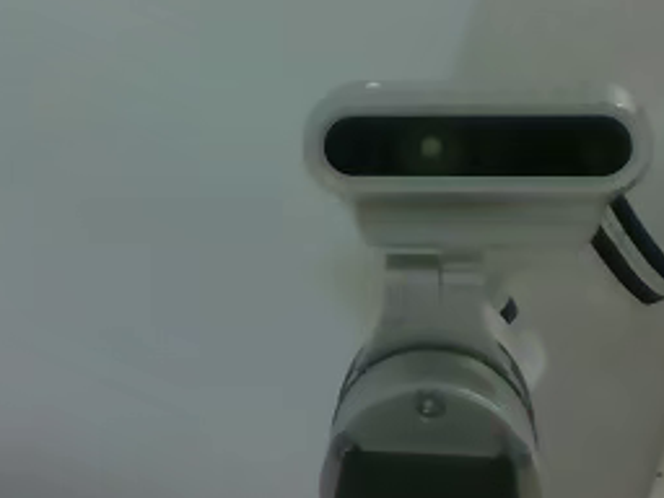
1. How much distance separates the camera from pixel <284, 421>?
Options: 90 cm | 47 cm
90 cm
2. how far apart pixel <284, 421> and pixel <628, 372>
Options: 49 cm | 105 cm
105 cm
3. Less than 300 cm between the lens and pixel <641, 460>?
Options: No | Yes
Yes
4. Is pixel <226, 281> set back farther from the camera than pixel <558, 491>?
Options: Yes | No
No
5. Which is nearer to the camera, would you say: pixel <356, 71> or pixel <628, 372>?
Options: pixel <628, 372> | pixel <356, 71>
pixel <356, 71>
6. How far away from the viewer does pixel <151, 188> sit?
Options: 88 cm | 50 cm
88 cm
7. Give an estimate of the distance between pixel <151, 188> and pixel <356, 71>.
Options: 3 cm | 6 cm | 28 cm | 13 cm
13 cm
